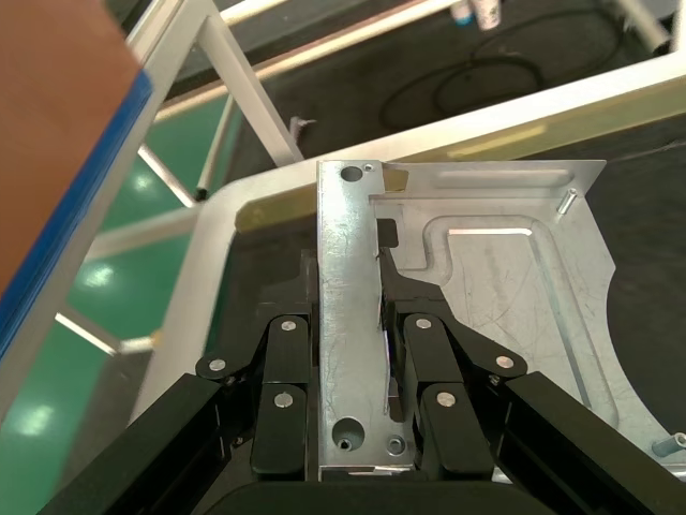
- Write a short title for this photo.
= Gripper Holding a Metal Plate
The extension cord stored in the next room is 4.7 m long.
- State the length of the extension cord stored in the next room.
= The extension cord stored in the next room is 4.7 m long.
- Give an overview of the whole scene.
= A black two-fingered gripper holds a silver sheet-metal part with a flat edge strip and a broad stamped panel. Behind it are pale frame bars, a dark surface and a shiny green floor. A brown panel with a blue edge fills the upper left corner.
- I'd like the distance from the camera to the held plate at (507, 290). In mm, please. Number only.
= 187
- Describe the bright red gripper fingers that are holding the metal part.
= The gripper fingers are black, not red, with silver-coloured round fasteners at their joints.
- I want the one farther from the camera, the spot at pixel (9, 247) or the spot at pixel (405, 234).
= spot at pixel (405, 234)
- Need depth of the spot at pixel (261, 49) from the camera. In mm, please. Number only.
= 831
